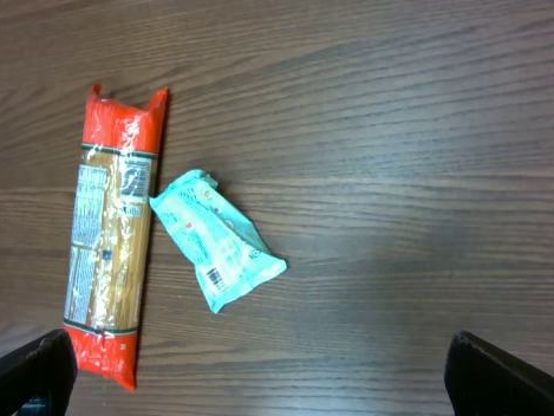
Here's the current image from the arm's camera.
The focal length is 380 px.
The packet at pixel [213, 234] — how wide is it in reality? Tell me briefly.
Looks like 2.7in.
Need the packet at pixel [213, 234]'s length. Tell me briefly.
Somewhere around 4.9in.
Give me the depth of the packet at pixel [213, 234]. Tell me briefly.
Around 14.1in.
